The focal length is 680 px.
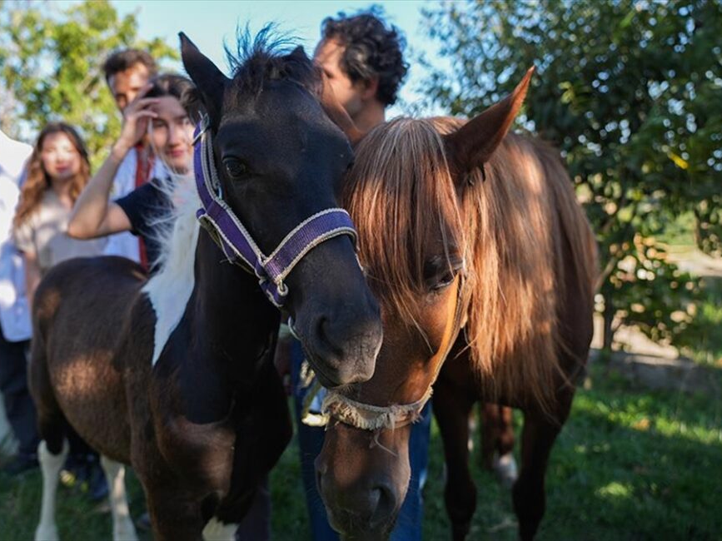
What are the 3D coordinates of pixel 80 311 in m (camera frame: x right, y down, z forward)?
(-1.25, 0.18, 2.95)

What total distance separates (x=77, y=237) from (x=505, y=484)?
2.94 m

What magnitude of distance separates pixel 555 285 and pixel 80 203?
2.01 metres

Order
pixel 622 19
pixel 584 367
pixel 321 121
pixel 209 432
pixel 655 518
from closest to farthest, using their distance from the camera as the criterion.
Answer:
pixel 321 121 < pixel 209 432 < pixel 584 367 < pixel 655 518 < pixel 622 19

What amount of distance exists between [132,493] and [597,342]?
221 inches

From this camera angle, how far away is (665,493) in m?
3.96

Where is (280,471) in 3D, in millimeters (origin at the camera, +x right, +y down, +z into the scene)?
(-524, 1302, 4354)

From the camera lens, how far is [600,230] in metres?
5.58

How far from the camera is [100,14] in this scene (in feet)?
26.7

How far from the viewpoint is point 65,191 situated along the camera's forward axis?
160 inches

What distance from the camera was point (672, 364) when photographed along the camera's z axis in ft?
20.1

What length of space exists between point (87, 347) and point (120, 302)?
227 millimetres

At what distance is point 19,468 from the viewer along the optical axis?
425cm

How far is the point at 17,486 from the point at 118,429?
6.86 ft

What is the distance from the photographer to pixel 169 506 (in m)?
2.13

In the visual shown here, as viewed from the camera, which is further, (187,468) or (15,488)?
(15,488)

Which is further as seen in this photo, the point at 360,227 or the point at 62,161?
the point at 62,161

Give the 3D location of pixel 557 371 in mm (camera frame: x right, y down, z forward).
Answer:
(794, 409, 2782)

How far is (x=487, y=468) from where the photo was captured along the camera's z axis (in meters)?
4.44

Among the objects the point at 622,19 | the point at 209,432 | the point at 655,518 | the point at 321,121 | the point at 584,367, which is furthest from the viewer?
the point at 622,19

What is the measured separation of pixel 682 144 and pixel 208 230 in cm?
409

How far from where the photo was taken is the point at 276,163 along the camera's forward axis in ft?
5.25

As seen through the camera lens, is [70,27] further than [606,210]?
Yes
